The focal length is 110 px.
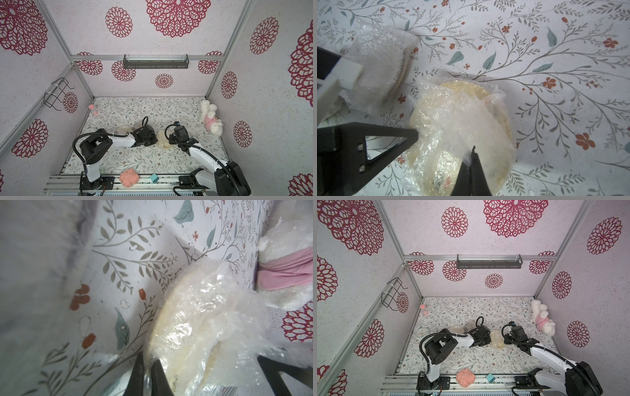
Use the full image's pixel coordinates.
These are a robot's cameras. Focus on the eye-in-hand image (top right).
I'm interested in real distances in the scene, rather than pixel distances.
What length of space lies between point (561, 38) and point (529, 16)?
2.37 inches

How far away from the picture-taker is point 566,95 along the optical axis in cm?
15.1

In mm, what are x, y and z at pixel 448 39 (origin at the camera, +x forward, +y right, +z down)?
(210, -48, -105)

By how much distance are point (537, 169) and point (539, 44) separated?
0.164m

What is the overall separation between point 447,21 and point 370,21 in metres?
0.215

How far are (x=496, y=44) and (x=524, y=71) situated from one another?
6.3 centimetres

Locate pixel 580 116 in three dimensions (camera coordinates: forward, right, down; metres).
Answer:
(0.144, 0.136, 0.022)

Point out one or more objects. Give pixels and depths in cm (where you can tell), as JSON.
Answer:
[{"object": "cream dinner plate", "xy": [468, 86], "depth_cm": 15.9}, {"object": "bubble wrap", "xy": [451, 123]}]

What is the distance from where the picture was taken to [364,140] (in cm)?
11.1

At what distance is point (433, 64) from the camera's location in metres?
0.207

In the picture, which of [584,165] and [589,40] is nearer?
[584,165]

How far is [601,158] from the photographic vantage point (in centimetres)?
13.2

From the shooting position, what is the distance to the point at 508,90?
16.8 cm

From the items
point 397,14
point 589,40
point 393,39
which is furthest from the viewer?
point 397,14

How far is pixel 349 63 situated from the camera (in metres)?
0.127

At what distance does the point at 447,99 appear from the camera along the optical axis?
155 mm

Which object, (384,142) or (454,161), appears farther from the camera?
(384,142)

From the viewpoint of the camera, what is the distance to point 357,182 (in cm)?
10.3
